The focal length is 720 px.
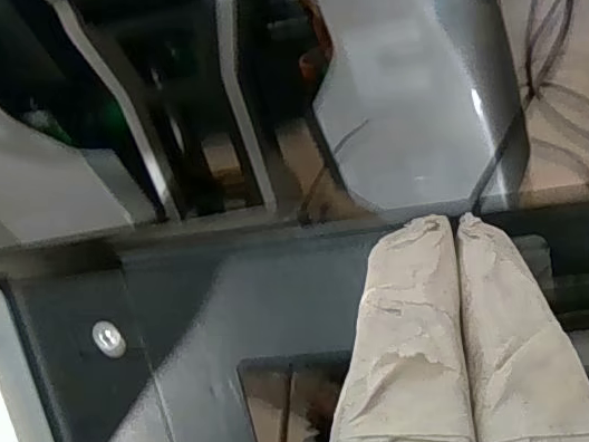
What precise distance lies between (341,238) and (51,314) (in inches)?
5.05

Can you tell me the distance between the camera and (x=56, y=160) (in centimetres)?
78.3

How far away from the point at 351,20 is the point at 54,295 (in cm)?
39.8

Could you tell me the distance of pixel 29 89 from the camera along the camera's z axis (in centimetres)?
75.4

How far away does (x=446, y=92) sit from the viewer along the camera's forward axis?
2.030 feet

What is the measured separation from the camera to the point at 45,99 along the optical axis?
0.76 meters

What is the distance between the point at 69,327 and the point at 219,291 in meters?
0.07

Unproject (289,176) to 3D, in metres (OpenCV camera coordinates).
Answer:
(-0.002, -0.046, 0.793)

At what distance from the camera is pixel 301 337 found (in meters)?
0.26

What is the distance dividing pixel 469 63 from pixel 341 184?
7.07 inches

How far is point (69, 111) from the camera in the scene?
2.536 ft

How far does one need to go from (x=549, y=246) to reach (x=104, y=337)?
0.17m

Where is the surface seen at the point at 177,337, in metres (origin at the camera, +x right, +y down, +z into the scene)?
(-0.043, 0.045, 0.276)

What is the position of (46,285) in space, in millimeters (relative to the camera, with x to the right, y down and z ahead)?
(-96, 26, 294)

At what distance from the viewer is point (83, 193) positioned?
2.626ft

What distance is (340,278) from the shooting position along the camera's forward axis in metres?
0.24

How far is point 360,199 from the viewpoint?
0.72m
